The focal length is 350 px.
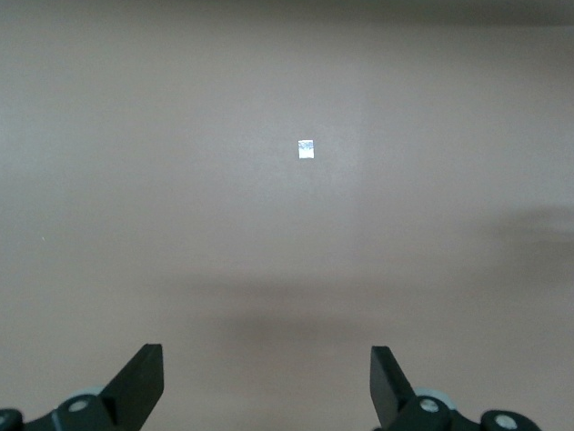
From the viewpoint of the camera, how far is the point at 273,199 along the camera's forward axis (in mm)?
593

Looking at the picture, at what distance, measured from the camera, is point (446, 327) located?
595mm

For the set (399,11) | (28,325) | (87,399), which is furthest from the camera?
(28,325)

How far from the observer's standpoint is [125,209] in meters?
0.601

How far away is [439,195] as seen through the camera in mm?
585

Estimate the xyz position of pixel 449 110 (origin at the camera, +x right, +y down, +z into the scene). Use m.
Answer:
(0.269, -0.173, 0.578)

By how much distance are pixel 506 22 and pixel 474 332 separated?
1.693ft

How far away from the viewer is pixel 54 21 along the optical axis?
1.930 feet

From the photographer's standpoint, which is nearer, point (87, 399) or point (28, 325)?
point (87, 399)

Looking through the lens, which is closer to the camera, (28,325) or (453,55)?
(453,55)

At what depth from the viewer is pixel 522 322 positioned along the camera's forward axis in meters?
0.591

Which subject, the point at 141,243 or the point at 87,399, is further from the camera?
the point at 141,243

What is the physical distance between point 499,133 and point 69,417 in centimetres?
66.1

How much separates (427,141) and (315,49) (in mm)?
240

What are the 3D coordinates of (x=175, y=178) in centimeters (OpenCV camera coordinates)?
(-18.9, -6.2, 59.6)

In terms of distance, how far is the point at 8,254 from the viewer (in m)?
0.611

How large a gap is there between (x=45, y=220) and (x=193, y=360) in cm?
35.2

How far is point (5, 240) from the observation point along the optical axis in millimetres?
610

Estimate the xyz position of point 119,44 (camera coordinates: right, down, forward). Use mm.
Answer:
(-278, -285, 587)

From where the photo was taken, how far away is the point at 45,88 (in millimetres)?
595

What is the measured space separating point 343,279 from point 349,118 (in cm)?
26.9

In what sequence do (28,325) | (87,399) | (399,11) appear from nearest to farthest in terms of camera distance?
1. (87,399)
2. (399,11)
3. (28,325)

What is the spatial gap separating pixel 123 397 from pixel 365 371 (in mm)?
564
